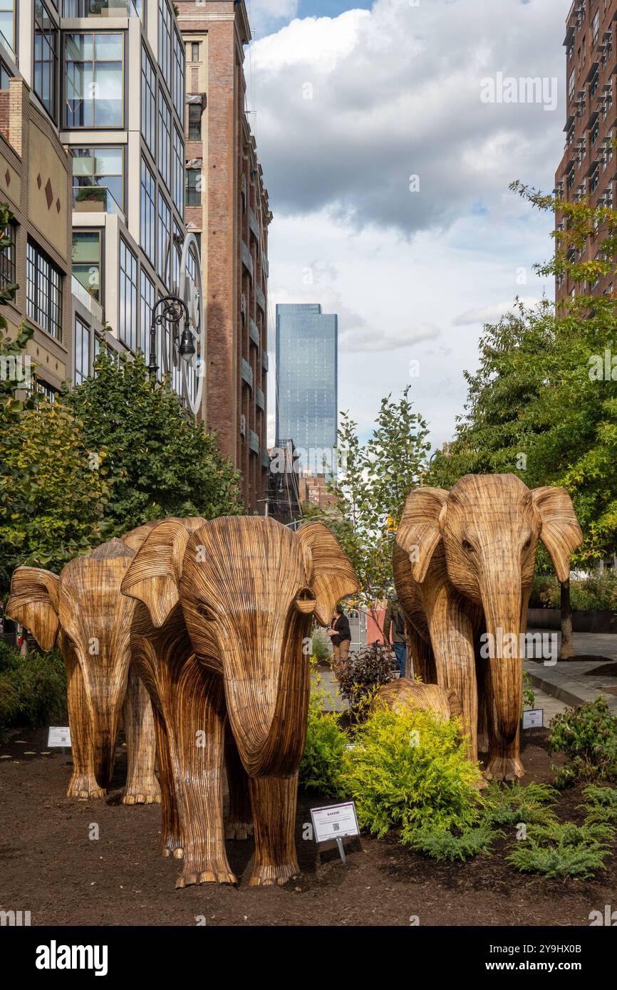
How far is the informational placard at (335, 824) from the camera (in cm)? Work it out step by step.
Edges: (312, 825), (357, 817)
Physical size: about 28.5 cm
Size in pixels = sqrt((357 - 312)^2 + (825 - 817)^2) = 46 px
Focal length: about 1030 px
Distance from the camera = focal length * physical size / size in pixels = 1030 * 28.5 / 46 = 638.2 cm
